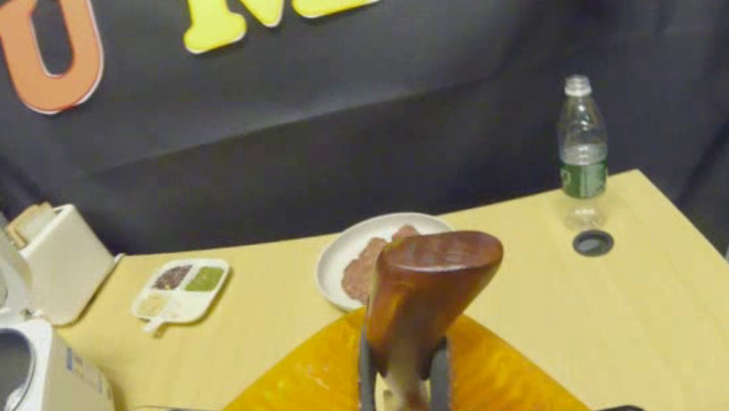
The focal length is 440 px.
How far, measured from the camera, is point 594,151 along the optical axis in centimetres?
45.8

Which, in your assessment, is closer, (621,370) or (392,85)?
(621,370)

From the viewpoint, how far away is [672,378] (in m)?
0.297

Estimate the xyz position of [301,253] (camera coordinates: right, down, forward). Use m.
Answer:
(-0.099, 0.088, 0.680)

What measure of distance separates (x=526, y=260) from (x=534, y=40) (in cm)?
39.9

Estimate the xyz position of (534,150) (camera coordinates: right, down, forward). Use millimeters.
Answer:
(299, -103, 715)

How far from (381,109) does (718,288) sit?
1.906 ft

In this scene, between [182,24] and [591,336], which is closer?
[591,336]

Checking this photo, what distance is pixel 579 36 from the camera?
0.602 meters

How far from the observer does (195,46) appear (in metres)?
0.664

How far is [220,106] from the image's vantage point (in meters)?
0.709

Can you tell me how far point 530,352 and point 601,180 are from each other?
0.824 feet

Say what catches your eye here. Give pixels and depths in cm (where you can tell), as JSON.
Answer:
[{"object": "wooden spoon", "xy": [420, 307], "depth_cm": 9.7}, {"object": "small divided dish", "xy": [179, 288], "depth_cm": 65.0}, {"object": "water bottle", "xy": [581, 150]}, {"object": "rice cooker", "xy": [11, 383]}]

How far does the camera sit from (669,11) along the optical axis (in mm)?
553

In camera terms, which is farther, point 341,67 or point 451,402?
point 341,67

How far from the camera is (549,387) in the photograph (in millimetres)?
94

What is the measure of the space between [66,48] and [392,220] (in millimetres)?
725

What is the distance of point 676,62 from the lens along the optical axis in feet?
1.962
